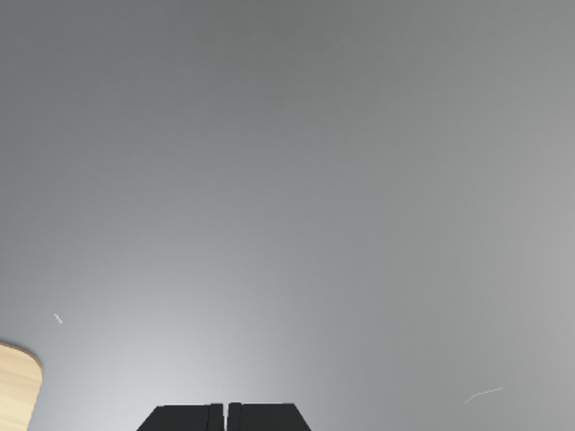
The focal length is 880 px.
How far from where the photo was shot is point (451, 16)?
20.3cm

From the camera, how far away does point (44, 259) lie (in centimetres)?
23.0

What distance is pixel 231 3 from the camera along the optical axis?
0.202 m

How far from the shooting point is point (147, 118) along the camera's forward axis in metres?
0.213

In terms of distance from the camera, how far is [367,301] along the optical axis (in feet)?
0.772

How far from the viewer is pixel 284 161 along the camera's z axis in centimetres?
21.8

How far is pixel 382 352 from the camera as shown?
243 millimetres
